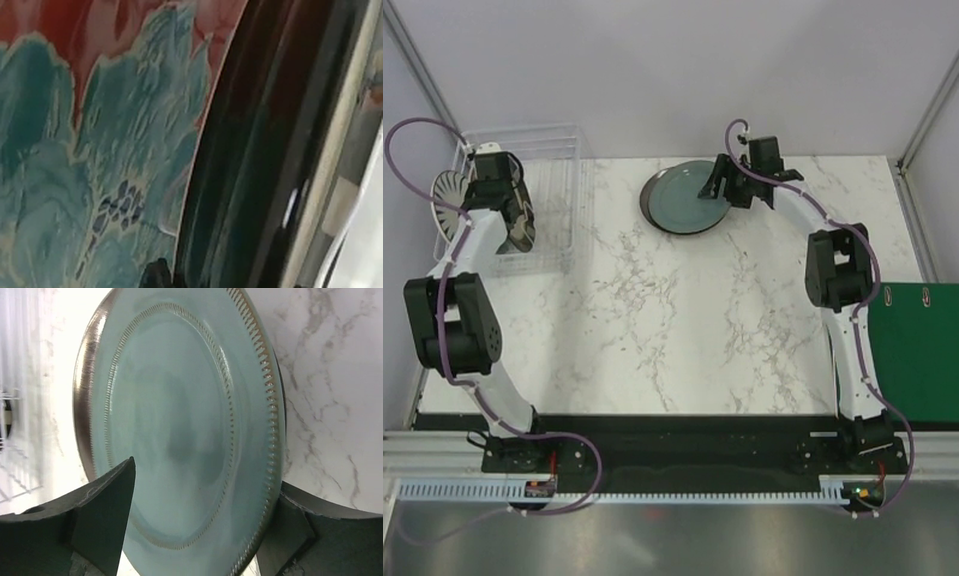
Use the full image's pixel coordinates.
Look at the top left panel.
<question>Between the spot at pixel column 348, row 220 and the spot at pixel column 260, row 163, how far is it in inches?</question>
<answer>7.8</answer>
<question>So which is further, the spot at pixel column 356, row 259 or the spot at pixel column 289, row 97?</question>
<answer>spot at pixel column 356, row 259</answer>
<question>Which is closer: the spot at pixel column 348, row 220, the spot at pixel column 266, row 171?</question>
<answer>spot at pixel column 266, row 171</answer>
<question>How far off is the spot at pixel column 364, row 270 from whoever took this picture in inches?</question>
<answer>10.9</answer>
<question>Is the separation between the spot at pixel column 260, row 163 and the camera under 6 in?</question>
<answer>yes</answer>
